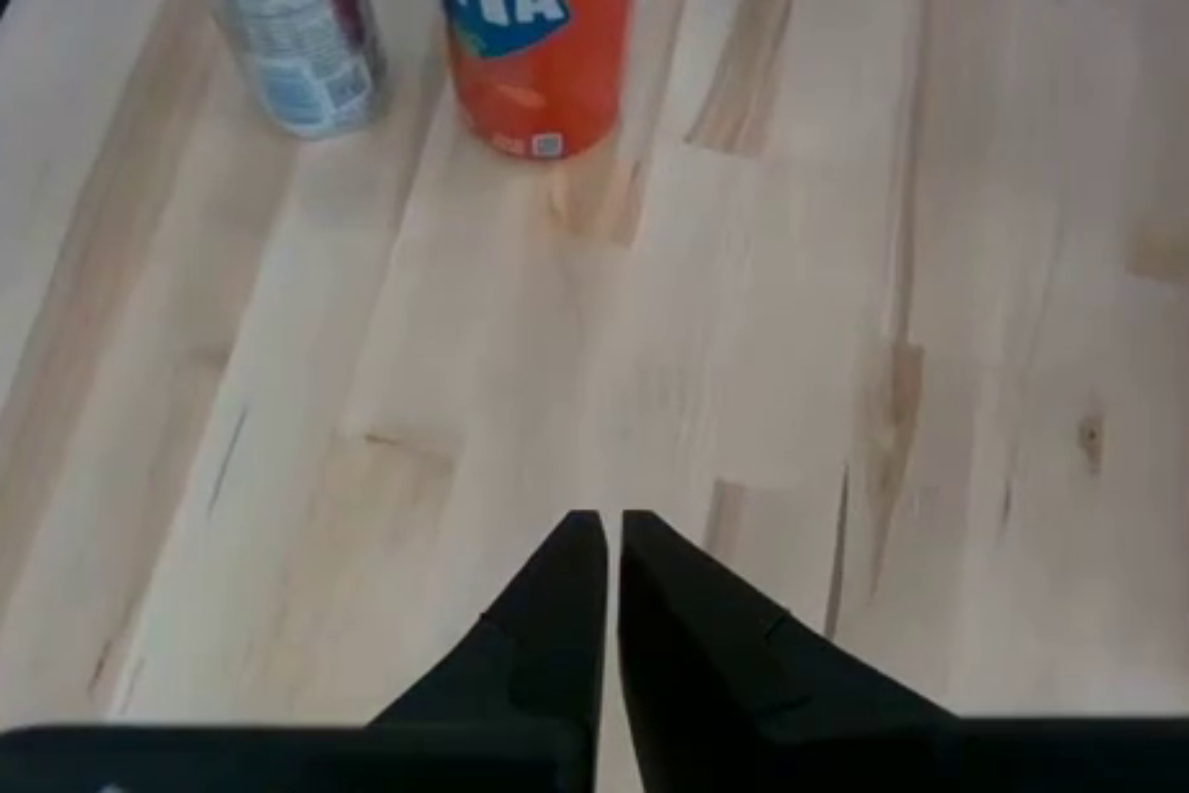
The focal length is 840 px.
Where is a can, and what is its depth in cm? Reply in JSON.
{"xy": [294, 1], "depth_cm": 25.8}
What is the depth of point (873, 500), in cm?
28.5
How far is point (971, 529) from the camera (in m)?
0.28
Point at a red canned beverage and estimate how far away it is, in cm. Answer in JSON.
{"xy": [534, 3], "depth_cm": 23.7}
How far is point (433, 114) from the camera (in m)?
0.33
